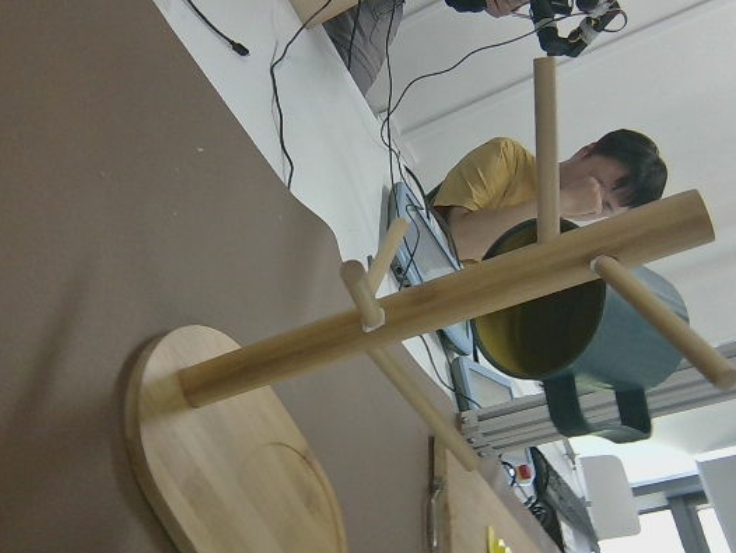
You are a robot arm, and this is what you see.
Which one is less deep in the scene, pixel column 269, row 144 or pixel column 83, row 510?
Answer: Pixel column 83, row 510.
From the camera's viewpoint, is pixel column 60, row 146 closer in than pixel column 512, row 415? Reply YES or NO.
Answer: YES.
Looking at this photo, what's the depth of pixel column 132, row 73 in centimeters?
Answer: 44.3 cm.
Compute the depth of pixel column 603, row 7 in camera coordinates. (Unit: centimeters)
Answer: 111.6 cm.
